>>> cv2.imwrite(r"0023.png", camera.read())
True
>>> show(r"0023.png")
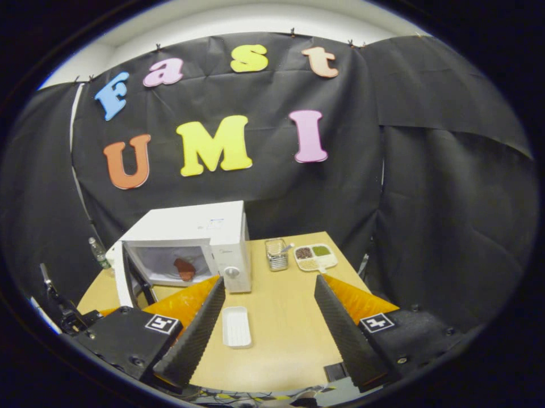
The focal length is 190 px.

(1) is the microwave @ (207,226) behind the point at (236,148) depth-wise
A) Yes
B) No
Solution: B) No
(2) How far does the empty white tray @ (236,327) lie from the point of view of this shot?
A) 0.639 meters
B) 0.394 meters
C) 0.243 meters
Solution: B) 0.394 meters
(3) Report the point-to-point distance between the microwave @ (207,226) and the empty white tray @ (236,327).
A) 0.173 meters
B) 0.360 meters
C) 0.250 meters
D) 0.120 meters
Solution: B) 0.360 meters
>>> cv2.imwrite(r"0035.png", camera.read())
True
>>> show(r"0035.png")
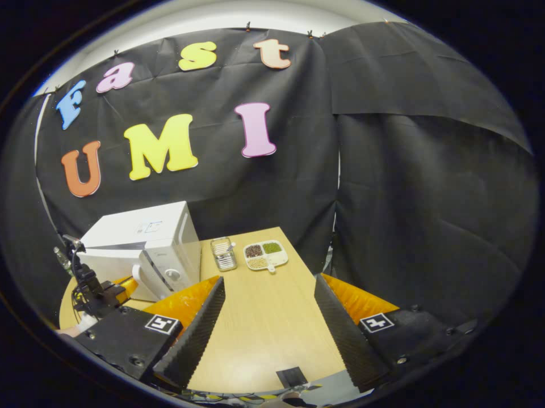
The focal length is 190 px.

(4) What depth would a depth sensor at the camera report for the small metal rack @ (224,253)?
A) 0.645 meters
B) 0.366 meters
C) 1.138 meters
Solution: A) 0.645 meters
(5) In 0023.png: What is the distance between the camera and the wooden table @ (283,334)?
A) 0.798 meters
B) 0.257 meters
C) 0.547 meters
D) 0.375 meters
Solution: D) 0.375 meters
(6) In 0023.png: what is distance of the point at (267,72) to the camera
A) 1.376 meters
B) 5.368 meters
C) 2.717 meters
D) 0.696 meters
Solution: D) 0.696 meters
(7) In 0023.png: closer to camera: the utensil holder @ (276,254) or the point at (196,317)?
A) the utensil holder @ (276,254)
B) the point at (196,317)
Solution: B) the point at (196,317)
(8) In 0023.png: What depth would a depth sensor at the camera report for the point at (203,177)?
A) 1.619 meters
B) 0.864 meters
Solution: B) 0.864 meters
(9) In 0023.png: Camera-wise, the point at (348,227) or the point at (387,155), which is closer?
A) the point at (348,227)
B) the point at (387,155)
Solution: B) the point at (387,155)
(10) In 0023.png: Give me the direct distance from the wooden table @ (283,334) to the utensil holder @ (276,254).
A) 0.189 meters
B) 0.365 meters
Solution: B) 0.365 meters
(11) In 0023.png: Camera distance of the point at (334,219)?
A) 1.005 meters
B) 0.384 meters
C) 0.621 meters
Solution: A) 1.005 meters
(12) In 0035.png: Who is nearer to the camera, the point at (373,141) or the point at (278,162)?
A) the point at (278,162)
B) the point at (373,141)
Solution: B) the point at (373,141)
